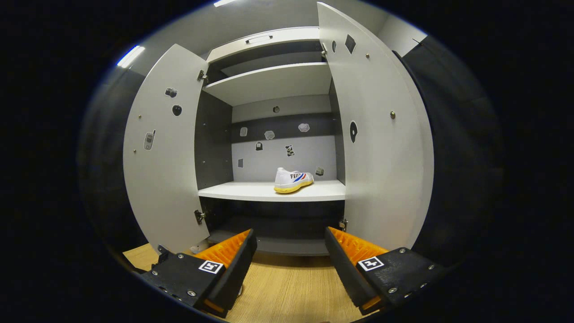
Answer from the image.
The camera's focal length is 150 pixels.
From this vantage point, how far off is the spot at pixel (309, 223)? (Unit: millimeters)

549 millimeters

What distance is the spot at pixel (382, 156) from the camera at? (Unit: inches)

5.9 inches

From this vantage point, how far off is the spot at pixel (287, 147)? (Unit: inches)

26.3 inches

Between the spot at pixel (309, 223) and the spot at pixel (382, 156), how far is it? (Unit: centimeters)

49.3 centimeters

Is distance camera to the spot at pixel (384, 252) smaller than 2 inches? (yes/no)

no

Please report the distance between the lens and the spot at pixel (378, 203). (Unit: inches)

6.3 inches

